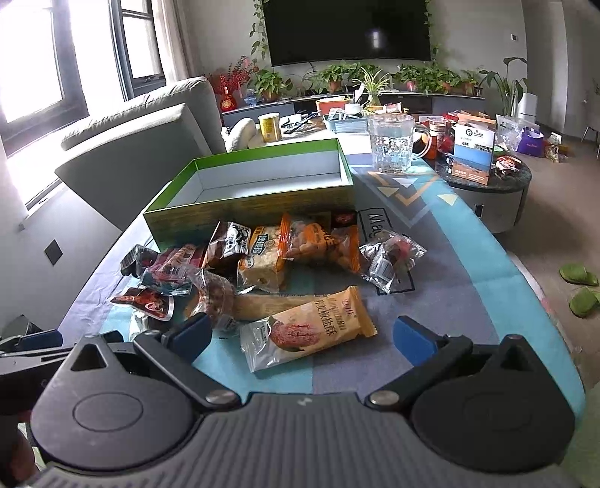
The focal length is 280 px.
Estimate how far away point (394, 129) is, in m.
0.433
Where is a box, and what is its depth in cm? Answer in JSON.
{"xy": [248, 187], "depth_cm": 50.5}
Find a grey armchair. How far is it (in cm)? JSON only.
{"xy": [122, 156], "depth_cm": 67.4}
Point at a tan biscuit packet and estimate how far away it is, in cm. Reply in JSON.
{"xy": [286, 336], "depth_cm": 22.0}
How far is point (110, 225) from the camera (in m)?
1.330
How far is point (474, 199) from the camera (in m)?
0.831
